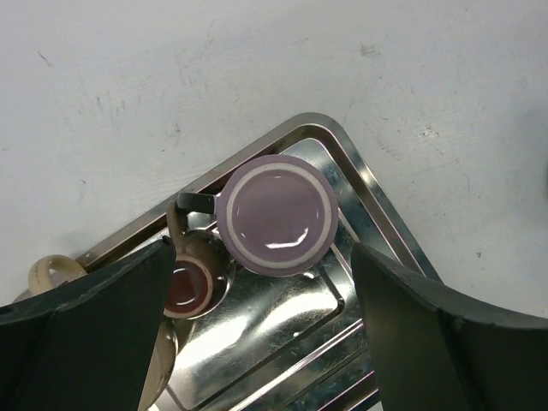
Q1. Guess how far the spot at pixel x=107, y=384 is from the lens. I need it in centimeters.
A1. About 9.2 centimeters.

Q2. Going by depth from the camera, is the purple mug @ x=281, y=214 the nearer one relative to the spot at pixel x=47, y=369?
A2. No.

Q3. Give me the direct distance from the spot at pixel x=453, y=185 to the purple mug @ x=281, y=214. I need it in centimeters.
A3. About 19.7 centimeters.

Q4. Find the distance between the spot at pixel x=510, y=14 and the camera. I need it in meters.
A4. About 0.328 meters.

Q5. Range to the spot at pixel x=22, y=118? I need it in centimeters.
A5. About 29.7 centimeters.

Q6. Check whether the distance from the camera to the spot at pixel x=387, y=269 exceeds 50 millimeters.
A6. Yes.

